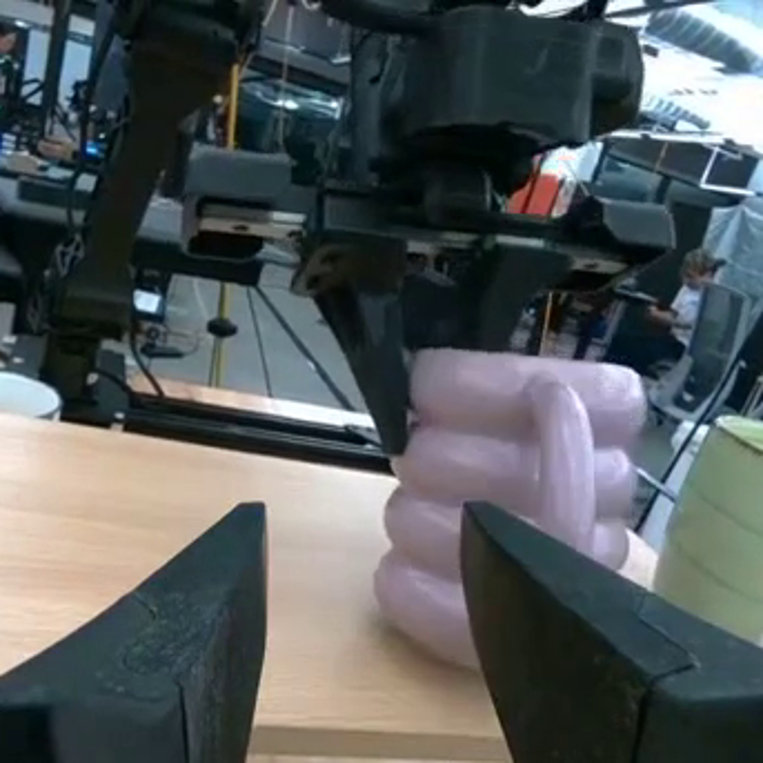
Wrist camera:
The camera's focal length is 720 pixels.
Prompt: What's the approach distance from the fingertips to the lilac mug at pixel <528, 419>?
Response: The axial distance from the jaws to the lilac mug at pixel <528, 419> is 0.127 metres.

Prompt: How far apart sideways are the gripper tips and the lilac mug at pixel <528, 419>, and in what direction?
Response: The left/right gap between the gripper fingers and the lilac mug at pixel <528, 419> measures 0.064 metres to the right.

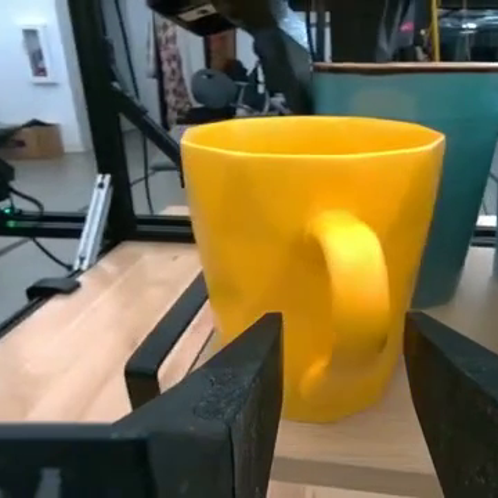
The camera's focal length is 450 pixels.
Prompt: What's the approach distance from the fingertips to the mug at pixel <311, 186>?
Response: The axial distance from the jaws to the mug at pixel <311, 186> is 0.016 metres.

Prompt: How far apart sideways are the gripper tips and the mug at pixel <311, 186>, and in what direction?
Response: The left/right gap between the gripper fingers and the mug at pixel <311, 186> measures 0.009 metres to the left.

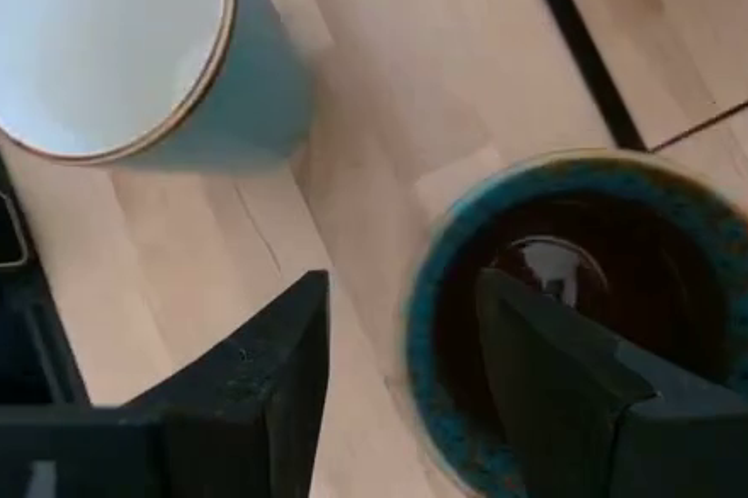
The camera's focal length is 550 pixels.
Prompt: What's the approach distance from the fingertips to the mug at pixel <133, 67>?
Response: The axial distance from the jaws to the mug at pixel <133, 67> is 0.067 metres.

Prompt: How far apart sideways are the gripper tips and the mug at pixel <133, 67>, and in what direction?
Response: The left/right gap between the gripper fingers and the mug at pixel <133, 67> measures 0.076 metres to the left.

